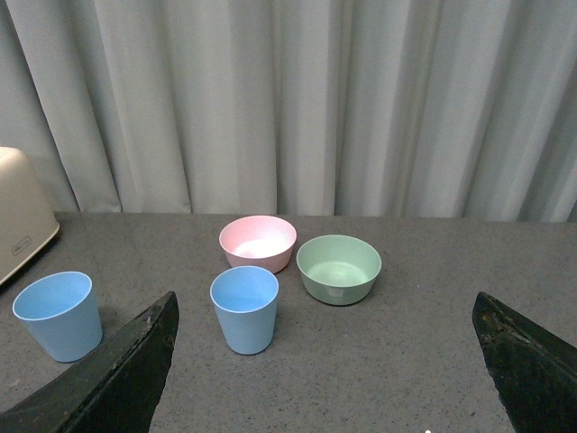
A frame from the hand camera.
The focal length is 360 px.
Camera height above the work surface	34.7 cm.
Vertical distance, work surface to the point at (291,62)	28.1 cm.
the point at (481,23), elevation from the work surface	33.9 cm.
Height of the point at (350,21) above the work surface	34.1 cm.
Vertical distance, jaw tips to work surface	27.7 cm.
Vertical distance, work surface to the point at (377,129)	17.0 cm.
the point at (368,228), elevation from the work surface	0.0 cm.
